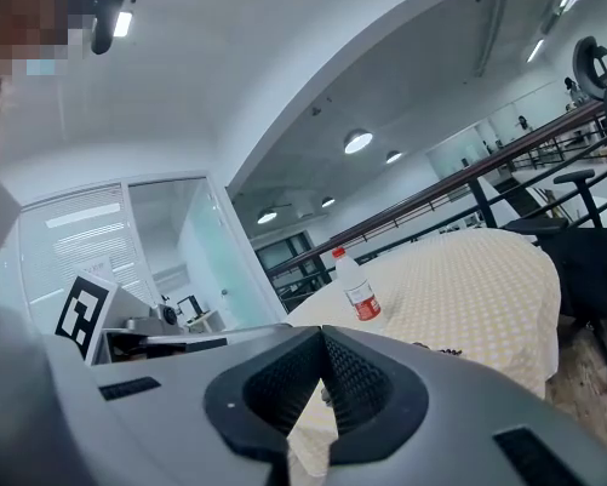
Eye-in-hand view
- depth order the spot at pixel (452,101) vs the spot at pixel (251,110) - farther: The spot at pixel (452,101)
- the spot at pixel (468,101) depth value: 2.91 m
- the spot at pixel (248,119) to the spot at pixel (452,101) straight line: 5.29 m
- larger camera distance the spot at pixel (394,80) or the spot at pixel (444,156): The spot at pixel (444,156)
